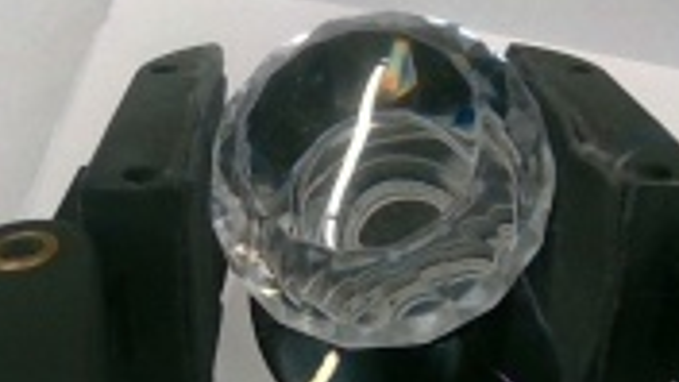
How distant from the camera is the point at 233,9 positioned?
16.2cm

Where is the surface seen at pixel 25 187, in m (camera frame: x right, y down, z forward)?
(-0.058, -0.001, 0.152)

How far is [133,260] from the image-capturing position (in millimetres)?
78

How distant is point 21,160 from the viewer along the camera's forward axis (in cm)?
15.4

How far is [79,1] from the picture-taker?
0.541 ft

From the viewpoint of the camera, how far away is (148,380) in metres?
0.08

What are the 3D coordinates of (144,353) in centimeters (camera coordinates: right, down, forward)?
(-1.9, 1.6, 8.2)

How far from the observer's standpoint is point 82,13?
16.4cm

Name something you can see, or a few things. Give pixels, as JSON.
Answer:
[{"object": "clear faceted crystal knob", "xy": [383, 175]}]

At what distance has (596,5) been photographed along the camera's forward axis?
0.524ft

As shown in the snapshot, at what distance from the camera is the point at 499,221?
78 millimetres
